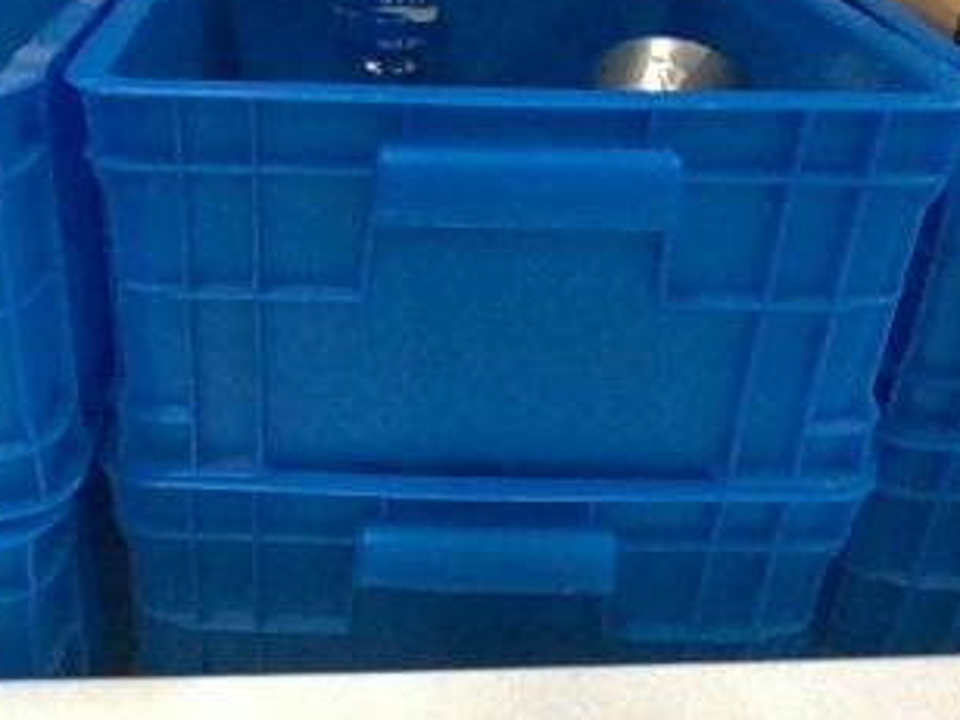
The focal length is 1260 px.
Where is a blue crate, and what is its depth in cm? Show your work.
Location: (500, 269)
Edge pixels: (103, 184), (935, 194)
Span in pixels = sqrt((935 - 103)^2 + (194 - 184)^2) = 832 px
Physical span: about 29.2 cm
Depth = focal length * physical span / span in pixels = 1260 * 29.2 / 832 = 44.2 cm
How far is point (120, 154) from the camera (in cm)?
43.2
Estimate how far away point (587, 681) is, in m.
0.472
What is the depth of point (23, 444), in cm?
45.2
